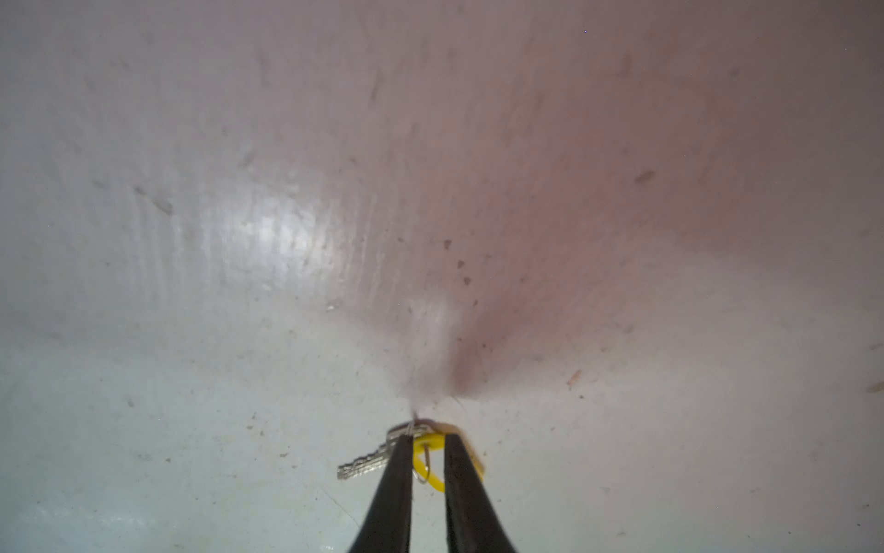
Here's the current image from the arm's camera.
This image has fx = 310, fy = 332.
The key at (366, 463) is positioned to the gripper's left.
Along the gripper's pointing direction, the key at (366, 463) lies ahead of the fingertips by 2.1 centimeters.
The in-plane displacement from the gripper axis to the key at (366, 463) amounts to 2.3 centimeters to the left and 3.6 centimeters down.
